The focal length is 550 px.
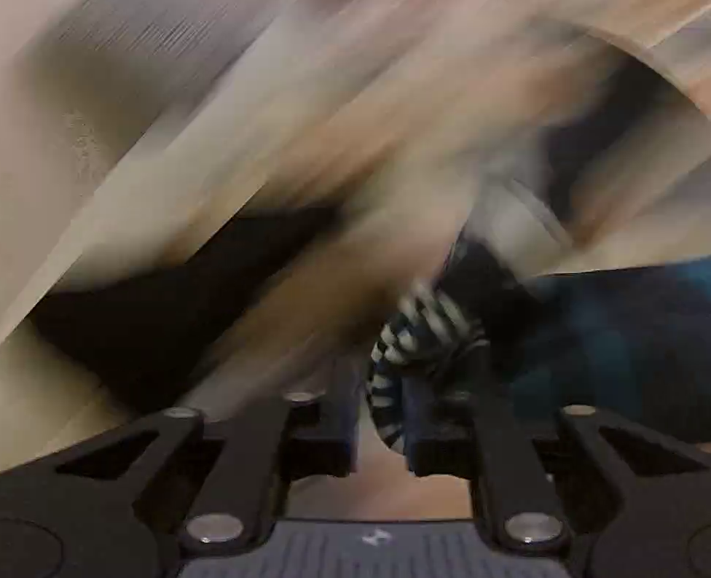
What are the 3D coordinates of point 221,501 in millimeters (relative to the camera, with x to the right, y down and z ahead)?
(-19, 29, 70)

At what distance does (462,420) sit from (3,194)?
1.062 metres

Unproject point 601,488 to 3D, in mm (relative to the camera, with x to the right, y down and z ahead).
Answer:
(36, 30, 72)

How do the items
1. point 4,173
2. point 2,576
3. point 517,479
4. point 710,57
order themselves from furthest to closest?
point 4,173 > point 710,57 > point 517,479 > point 2,576

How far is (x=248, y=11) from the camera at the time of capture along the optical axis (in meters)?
1.184

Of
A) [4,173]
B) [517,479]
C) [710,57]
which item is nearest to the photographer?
[517,479]

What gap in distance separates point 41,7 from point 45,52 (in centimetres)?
13.4

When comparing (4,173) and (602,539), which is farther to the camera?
(4,173)

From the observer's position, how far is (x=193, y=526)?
0.064 metres

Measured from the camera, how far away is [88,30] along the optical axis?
0.918m

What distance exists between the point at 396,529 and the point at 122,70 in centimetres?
109.2

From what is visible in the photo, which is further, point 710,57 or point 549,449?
point 710,57

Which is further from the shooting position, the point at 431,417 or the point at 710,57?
the point at 710,57

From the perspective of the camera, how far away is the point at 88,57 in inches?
36.44

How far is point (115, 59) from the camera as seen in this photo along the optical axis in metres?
0.936

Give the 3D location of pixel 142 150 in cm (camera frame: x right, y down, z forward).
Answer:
(-40.5, -25.5, 95.8)

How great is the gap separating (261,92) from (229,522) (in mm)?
756

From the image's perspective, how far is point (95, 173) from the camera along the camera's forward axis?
96.4cm

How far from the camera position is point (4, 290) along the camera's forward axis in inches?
33.85

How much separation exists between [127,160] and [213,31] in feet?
1.242

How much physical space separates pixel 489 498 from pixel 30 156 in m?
1.119

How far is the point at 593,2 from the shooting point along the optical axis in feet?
2.022

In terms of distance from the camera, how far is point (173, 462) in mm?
82
